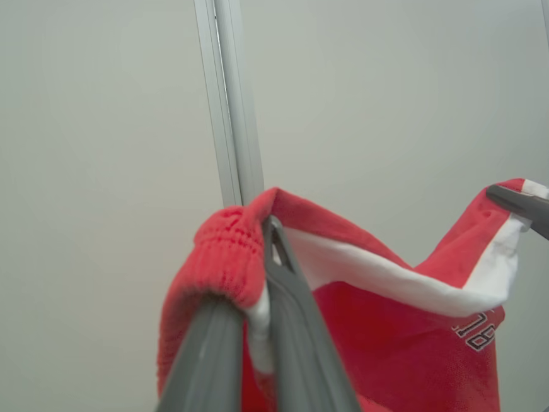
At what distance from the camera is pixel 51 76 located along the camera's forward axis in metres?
0.336

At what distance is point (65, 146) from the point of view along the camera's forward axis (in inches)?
13.35

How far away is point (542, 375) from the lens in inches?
29.96

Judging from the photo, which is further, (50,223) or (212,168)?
(212,168)

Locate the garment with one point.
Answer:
(396, 340)

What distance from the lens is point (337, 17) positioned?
508 millimetres

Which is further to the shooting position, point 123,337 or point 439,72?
point 439,72

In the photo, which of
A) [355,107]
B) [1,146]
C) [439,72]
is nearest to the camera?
[1,146]

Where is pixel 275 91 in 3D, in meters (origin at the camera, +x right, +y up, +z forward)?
(0.002, 0.169, 0.458)

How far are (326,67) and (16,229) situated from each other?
1.553 feet

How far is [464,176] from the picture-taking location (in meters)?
0.647

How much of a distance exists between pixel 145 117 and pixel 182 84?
2.68 inches

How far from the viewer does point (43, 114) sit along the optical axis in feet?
1.084

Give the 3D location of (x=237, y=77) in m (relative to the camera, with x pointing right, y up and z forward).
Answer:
(-0.052, 0.183, 0.439)

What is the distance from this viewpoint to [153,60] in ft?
1.274

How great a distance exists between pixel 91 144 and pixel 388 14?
546 mm

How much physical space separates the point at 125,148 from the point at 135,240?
0.113 metres

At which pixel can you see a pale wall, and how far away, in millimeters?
[17,176], 317 millimeters

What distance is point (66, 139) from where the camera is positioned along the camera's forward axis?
34.0 cm
